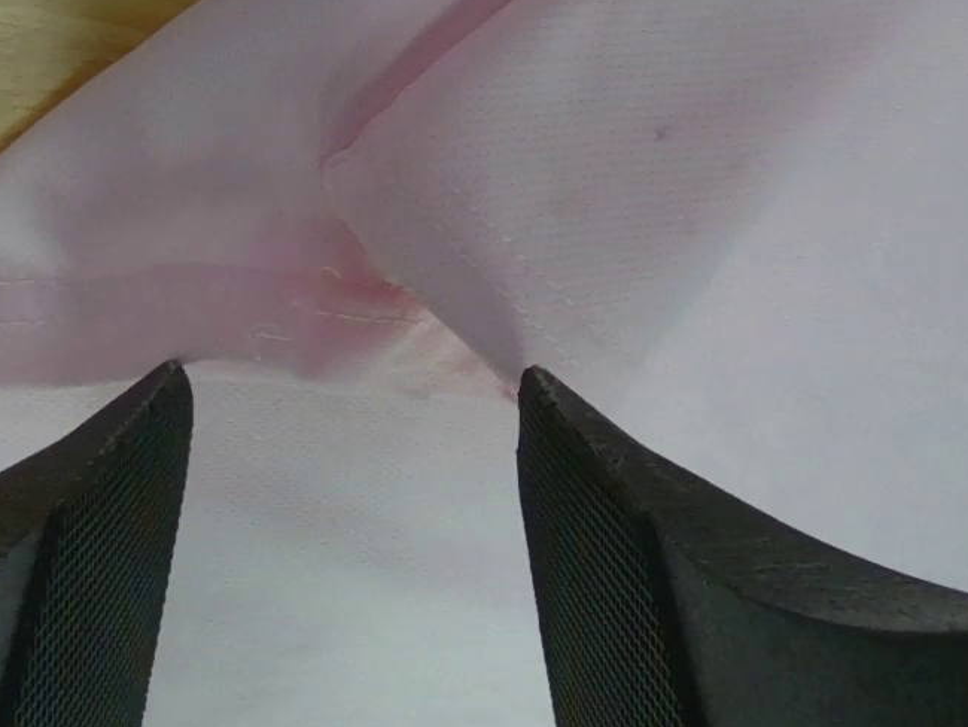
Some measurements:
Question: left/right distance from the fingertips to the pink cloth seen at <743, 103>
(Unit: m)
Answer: Maybe 0.069 m right.

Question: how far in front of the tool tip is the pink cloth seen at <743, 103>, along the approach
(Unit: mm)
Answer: Roughly 51 mm ahead of the tips.

